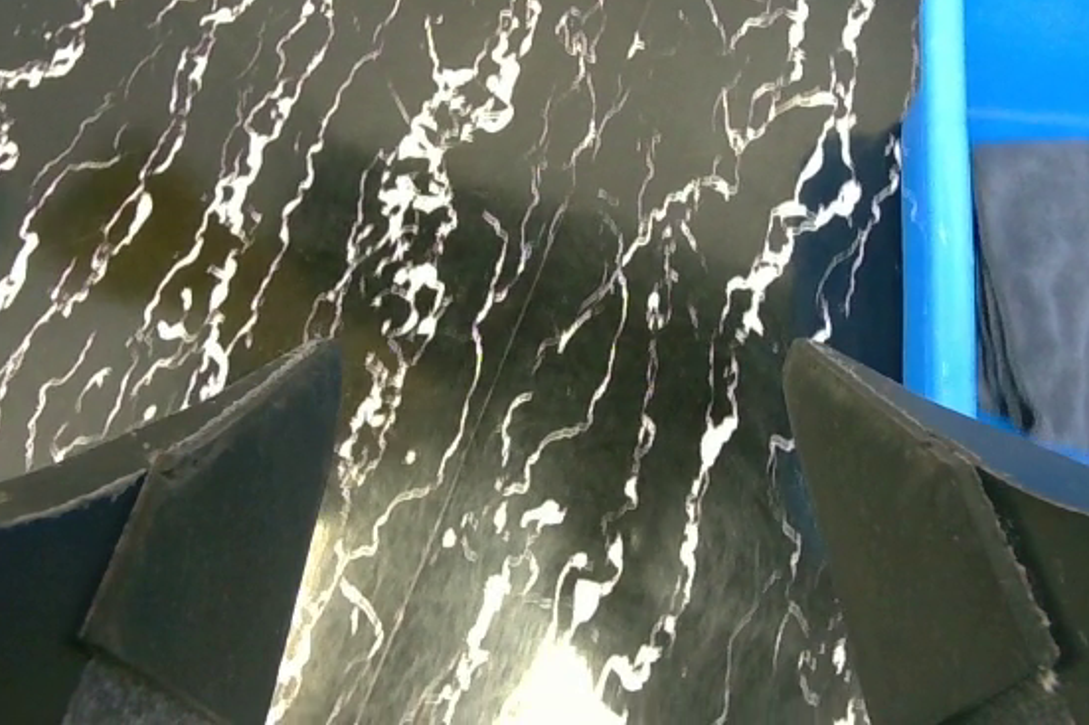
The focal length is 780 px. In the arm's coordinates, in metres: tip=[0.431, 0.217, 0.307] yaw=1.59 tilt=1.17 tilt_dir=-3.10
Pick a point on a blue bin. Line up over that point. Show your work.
Blue bin: pixel (1044, 22)
Spot straight below the gripper: (593, 448)
Offset right in the picture ≈ 0.231 m
Offset up in the picture ≈ 0.199 m
Picture right, in the arm's axes = (cos(yaw), sin(yaw)) = (cos(1.59), sin(1.59)) = (-0.019, 1.000)
Picture up, in the arm's axes = (-sin(yaw), cos(yaw)) = (-1.000, -0.019)
Move = offset right * picture right + offset up * picture up = 0.231 * (-0.019, 1.000) + 0.199 * (-1.000, -0.019) = (-0.203, 0.227) m
Goal = tip + move = (0.431, 0.217) + (-0.203, 0.227) = (0.228, 0.444) m
Length of the move = sqrt((-0.203)^2 + 0.227^2) = 0.305 m
Lined up before the move (within 0.02 m)? 0.305 >= 0.02, so no
